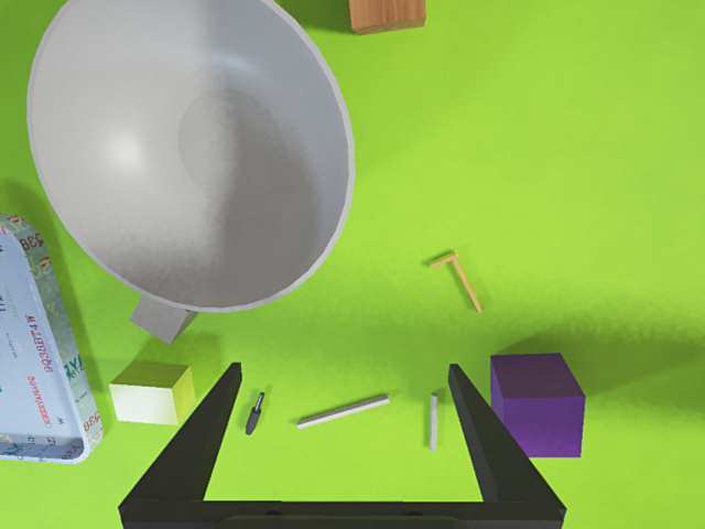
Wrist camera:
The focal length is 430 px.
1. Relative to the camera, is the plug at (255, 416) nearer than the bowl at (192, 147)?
nope
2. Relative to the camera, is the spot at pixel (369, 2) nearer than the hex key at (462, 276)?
yep
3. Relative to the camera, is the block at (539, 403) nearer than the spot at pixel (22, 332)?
yep
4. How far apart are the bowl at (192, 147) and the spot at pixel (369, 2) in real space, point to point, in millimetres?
about 135 millimetres
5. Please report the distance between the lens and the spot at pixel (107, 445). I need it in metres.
about 0.379 metres
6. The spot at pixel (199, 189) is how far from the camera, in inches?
about 10.9 inches
